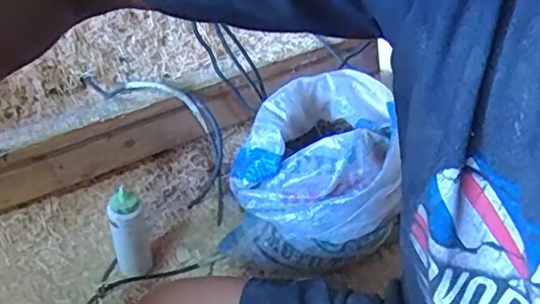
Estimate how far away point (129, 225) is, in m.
0.849
